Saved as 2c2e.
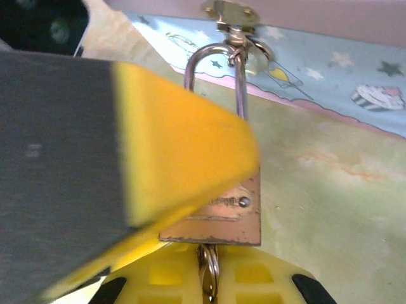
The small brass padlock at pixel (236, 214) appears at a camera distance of 7 centimeters.
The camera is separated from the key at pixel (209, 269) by 7 centimeters.
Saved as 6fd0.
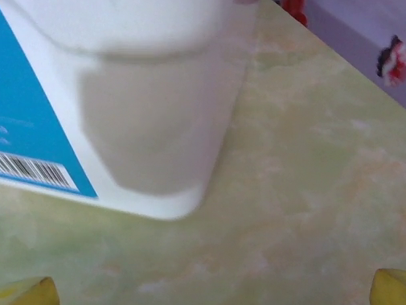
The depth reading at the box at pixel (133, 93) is 10 centimeters.
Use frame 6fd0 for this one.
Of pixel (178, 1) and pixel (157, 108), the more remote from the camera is pixel (157, 108).
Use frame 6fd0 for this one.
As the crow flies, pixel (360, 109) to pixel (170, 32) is 20 centimeters.
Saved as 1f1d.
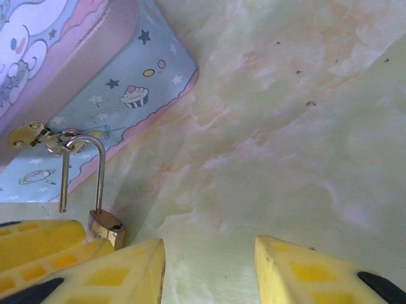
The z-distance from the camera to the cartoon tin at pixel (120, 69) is 12 centimeters.
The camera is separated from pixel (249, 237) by 13 centimeters.
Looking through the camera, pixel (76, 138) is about 14 centimeters away.
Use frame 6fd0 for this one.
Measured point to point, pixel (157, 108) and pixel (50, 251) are 11 centimeters apart.
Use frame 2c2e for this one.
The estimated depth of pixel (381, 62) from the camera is 7 centimeters.
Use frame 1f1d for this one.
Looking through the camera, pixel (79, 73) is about 11 centimeters away.
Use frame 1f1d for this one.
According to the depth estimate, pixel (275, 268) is 7 centimeters from the camera.
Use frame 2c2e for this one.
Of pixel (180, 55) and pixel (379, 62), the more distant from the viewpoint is pixel (180, 55).
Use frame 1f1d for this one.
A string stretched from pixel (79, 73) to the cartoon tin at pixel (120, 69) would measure 2 centimeters.
